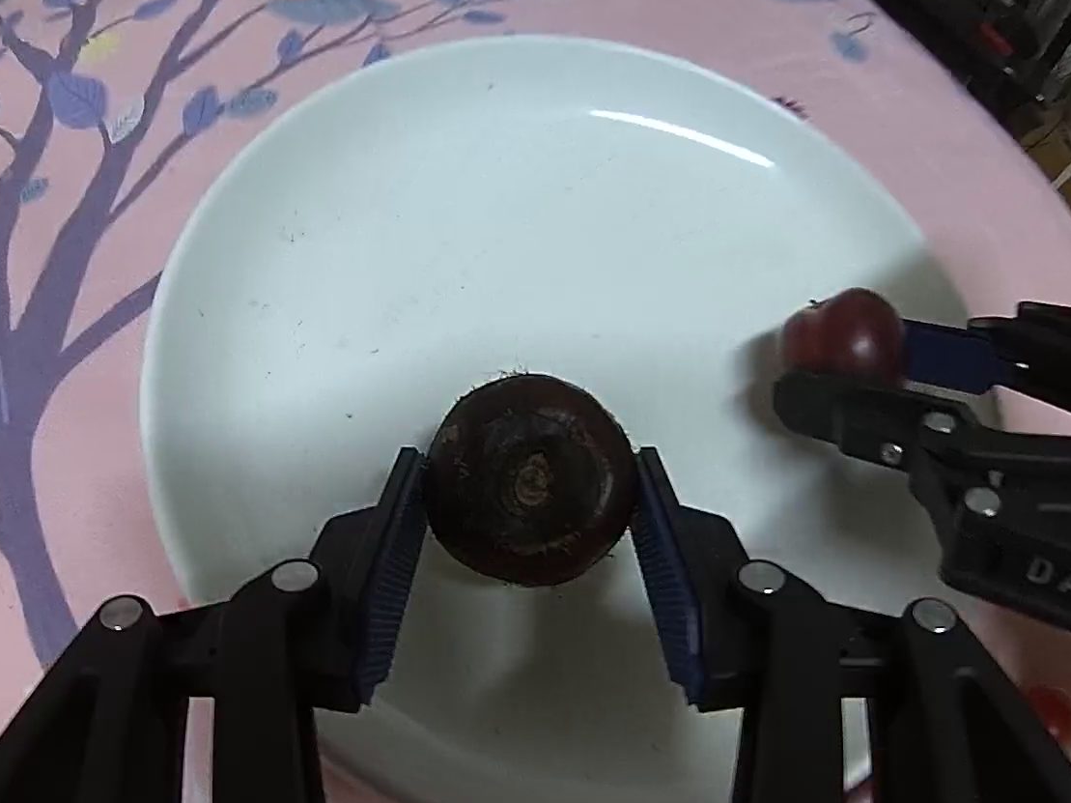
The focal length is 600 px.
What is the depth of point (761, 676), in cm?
5.8
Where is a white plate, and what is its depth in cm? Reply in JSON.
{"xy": [617, 221], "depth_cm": 20.3}
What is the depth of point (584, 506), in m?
0.111
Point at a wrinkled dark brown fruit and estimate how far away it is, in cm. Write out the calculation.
Position in the image: (531, 470)
Edges: (435, 438), (626, 523)
Span in pixels = sqrt((626 - 435)^2 + (523 - 438)^2) = 209 px
Real span: about 4.2 cm
Distance = focal length * real span / span in pixels = 600 * 4.2 / 209 = 12.1 cm
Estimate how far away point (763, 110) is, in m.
0.217
